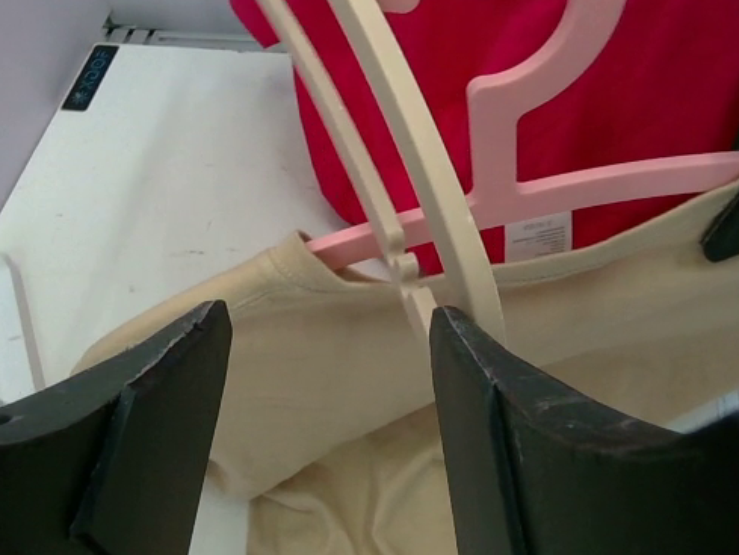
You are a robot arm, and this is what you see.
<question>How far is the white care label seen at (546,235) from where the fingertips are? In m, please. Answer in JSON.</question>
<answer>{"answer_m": 0.140}</answer>
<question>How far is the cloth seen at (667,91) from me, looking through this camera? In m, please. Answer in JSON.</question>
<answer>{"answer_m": 0.320}</answer>
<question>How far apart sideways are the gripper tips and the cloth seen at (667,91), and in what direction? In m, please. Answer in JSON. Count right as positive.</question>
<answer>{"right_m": 0.178}</answer>
